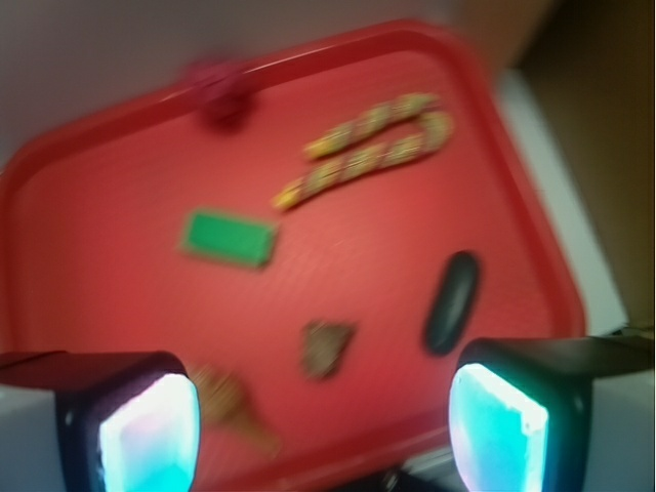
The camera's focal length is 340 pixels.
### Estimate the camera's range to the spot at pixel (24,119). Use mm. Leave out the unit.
233

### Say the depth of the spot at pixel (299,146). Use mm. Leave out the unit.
247

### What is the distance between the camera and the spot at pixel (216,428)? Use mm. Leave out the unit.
214

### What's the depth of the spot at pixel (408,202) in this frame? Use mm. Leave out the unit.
238

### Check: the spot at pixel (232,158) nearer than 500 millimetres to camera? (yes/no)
yes

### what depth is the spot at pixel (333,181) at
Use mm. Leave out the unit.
236

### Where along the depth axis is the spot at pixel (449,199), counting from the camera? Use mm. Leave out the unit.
237

